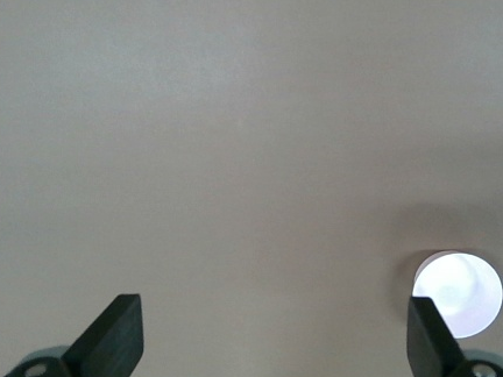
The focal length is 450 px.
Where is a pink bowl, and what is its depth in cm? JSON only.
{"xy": [459, 293], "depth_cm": 64.1}
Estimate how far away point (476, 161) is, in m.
0.615
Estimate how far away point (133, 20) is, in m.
0.607
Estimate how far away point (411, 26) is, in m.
0.595
